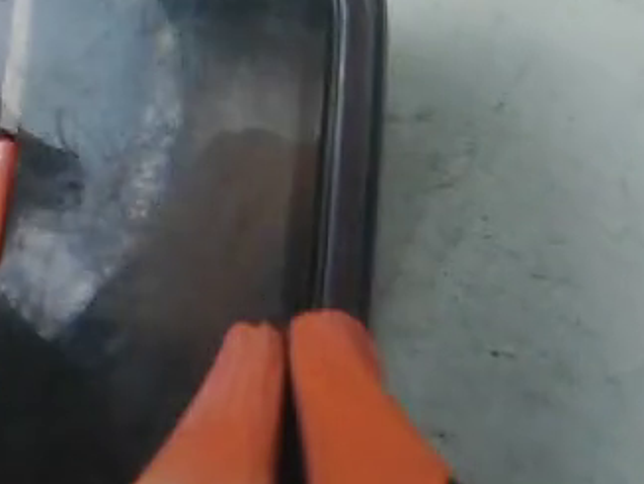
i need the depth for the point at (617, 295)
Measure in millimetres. 234 mm
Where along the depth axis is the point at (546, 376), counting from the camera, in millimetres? 236 mm
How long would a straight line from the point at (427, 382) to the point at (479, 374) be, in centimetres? 1.2 cm
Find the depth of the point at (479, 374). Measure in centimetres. 23.9 cm
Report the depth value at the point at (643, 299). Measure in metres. 0.233 m
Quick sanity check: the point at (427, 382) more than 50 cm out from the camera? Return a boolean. false
